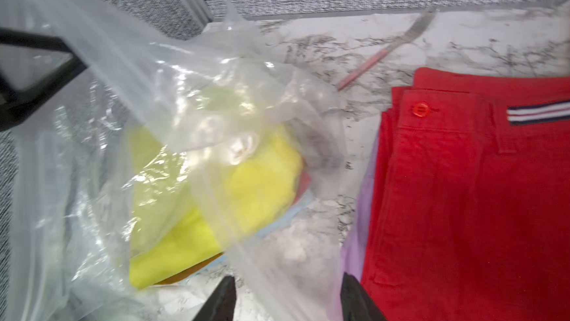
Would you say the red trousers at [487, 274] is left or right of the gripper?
right

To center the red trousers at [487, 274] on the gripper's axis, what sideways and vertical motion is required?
right by 6.5in, down by 2.8in

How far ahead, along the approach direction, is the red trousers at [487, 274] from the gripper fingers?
2.6in

